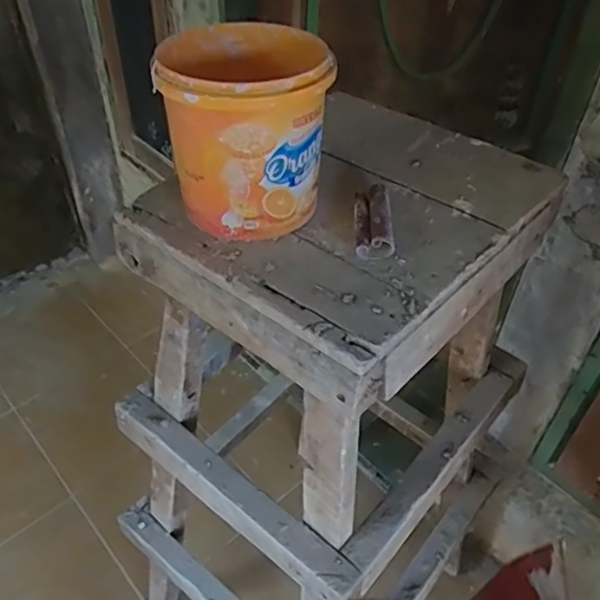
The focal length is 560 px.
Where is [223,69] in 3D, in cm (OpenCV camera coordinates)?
(-7.8, -23.4, 57.5)

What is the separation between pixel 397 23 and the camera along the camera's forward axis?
47.35 inches

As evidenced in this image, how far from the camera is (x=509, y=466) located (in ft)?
3.754

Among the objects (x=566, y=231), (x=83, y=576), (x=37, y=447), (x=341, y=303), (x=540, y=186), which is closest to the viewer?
(x=341, y=303)

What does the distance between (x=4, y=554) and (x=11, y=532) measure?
50 millimetres

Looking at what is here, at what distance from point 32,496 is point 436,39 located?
1.472 metres

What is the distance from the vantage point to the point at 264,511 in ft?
2.276

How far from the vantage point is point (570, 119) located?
29.77 inches

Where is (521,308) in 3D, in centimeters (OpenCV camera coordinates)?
(37.9, 1.4, 96.6)

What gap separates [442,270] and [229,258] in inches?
8.00

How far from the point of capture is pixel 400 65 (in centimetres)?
126.1

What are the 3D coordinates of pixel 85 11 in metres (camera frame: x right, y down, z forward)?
(-0.637, -0.855, 1.674)

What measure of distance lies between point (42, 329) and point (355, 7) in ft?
4.471

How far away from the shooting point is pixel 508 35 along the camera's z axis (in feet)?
3.911

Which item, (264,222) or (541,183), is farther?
(541,183)

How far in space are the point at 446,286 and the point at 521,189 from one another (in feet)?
0.606

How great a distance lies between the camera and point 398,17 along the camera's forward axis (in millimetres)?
1197

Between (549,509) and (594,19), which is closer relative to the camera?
(594,19)

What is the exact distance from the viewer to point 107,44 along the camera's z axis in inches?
67.47

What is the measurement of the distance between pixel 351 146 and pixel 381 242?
0.689ft

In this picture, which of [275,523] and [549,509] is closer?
[275,523]

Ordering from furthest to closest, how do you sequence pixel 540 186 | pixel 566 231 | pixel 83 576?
1. pixel 83 576
2. pixel 566 231
3. pixel 540 186

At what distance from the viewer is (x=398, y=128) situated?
2.365ft
